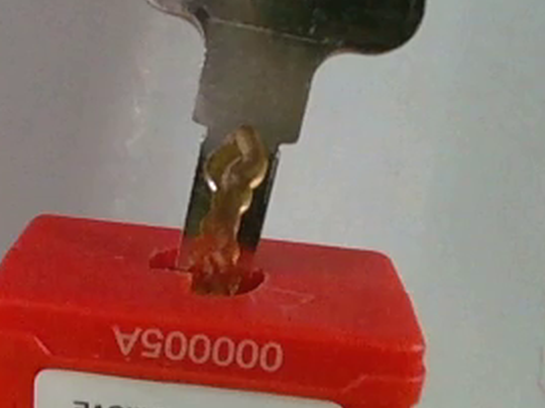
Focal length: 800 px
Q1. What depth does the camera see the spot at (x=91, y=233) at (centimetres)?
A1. Its depth is about 7.9 centimetres.

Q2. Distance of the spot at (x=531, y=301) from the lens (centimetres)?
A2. Close to 18.0 centimetres.

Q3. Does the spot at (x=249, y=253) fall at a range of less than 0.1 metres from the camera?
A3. yes

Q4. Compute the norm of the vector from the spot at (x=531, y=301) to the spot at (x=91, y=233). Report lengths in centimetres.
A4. About 12.7 centimetres, straight-line.

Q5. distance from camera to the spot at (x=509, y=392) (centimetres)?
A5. 18.0 centimetres from the camera.

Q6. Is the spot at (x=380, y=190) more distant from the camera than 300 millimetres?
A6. no

